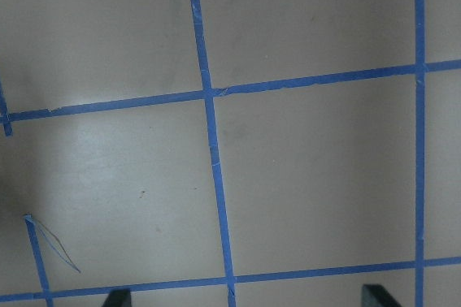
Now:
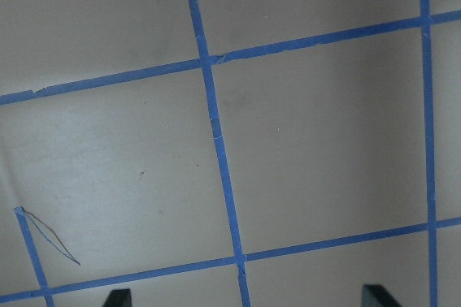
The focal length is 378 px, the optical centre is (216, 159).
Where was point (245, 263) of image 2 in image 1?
[235, 285]
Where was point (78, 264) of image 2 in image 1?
[78, 272]
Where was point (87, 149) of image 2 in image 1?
[94, 167]
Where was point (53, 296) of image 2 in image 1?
[53, 299]
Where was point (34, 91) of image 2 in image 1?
[50, 110]
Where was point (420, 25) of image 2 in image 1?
[415, 72]
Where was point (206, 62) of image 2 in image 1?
[209, 94]
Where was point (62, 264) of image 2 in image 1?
[63, 270]
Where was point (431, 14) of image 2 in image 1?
[426, 62]
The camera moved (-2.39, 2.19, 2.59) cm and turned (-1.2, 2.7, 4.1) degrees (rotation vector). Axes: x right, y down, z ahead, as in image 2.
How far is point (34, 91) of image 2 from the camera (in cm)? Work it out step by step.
Match in image 1: (50, 110)
Lens distortion: small
With the camera's turn undone = (50, 110) rotated by (1.2, -2.7, -4.1) degrees = (24, 114)
Disparity in y = 114 - 91 = 23 px
Pixels from centre = 114 - 159 = -45 px
Depth = (focal length * move down - pixels from centre * move ahead) / disparity = (378 * 2.19 - (-45) * 2.59) / 23 = (827.82 - (-116.55)) / 23 = 944.37 / 23 = 41.1 cm
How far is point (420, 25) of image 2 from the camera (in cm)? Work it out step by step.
Match in image 1: (415, 72)
Lens distortion: small
With the camera's turn undone = (415, 72) rotated by (1.2, -2.7, -4.1) degrees = (387, 53)
Disparity in x = 387 - 420 = -33 px
Pixels from centre = 387 - 216 = 171 px
Depth = (focal length * move right - pixels from centre * move ahead) / disparity = (378 * (-2.39) - 171 * 2.59) / (-33) = (-903.42 - 442.89) / (-33) = -1346.31 / (-33) = 40.8 cm
